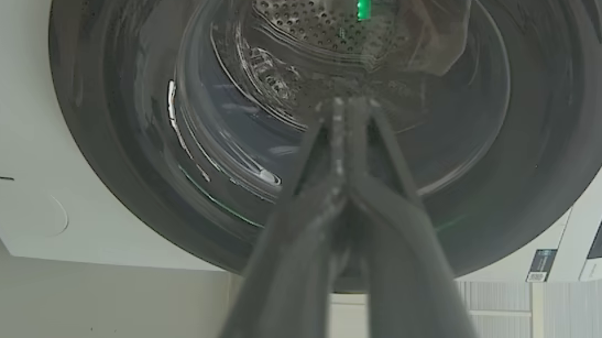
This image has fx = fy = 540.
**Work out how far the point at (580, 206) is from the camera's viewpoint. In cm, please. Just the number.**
58.9

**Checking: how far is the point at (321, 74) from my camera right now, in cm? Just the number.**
54.2

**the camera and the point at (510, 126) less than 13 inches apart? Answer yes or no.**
No

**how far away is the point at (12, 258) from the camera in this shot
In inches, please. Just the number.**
33.3

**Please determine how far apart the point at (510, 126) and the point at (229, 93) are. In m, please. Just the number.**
0.278

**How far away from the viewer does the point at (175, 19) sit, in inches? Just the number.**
18.1

